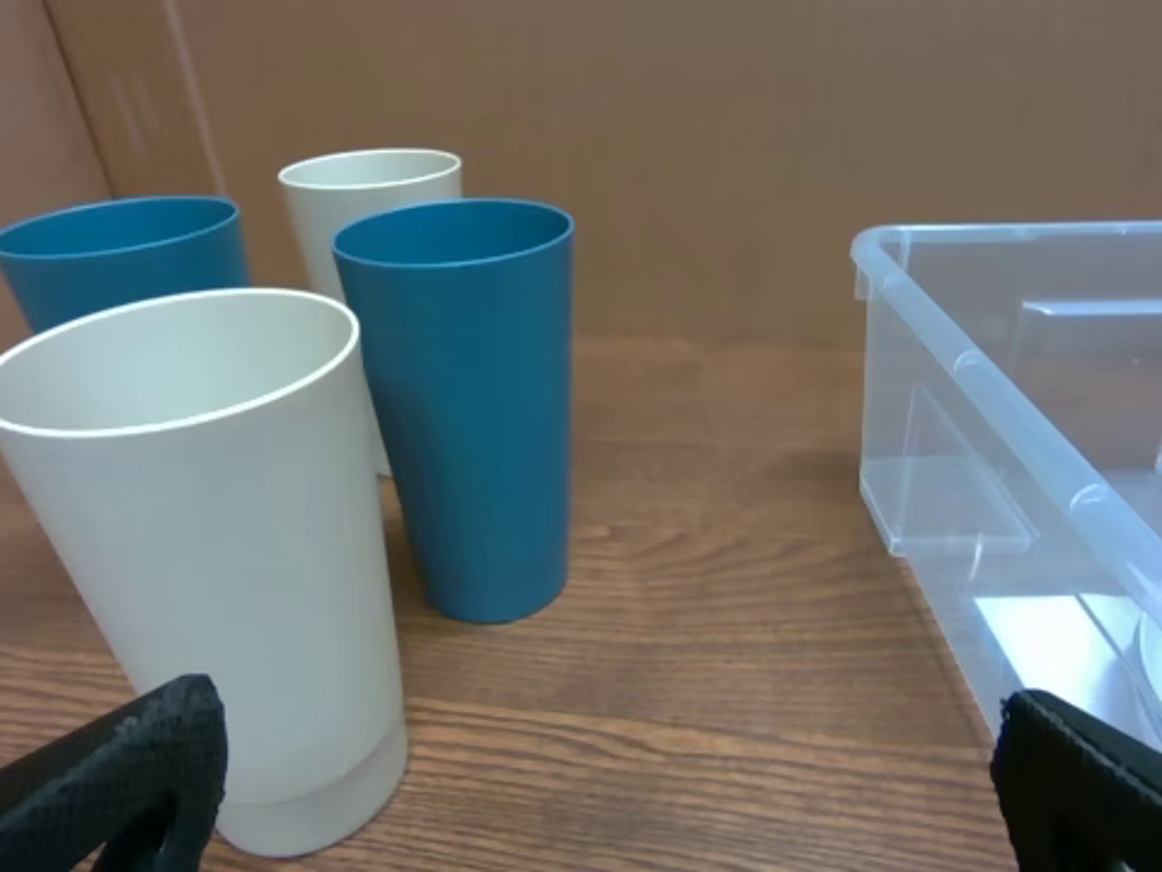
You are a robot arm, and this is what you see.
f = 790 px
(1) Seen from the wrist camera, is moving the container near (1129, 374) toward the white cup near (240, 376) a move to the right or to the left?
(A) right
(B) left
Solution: B
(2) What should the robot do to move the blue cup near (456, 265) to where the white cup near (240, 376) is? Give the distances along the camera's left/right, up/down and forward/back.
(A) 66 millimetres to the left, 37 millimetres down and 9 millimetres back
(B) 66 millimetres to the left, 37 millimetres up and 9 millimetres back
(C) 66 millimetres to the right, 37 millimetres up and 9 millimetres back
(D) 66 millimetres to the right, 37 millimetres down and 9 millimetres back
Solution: A
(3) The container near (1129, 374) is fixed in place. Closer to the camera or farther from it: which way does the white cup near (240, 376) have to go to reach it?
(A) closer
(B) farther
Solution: B
